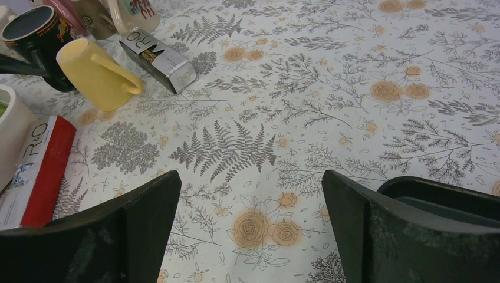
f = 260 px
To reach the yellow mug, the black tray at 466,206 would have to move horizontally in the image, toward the left.
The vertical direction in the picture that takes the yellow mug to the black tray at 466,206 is down.
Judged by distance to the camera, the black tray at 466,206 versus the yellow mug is closer.
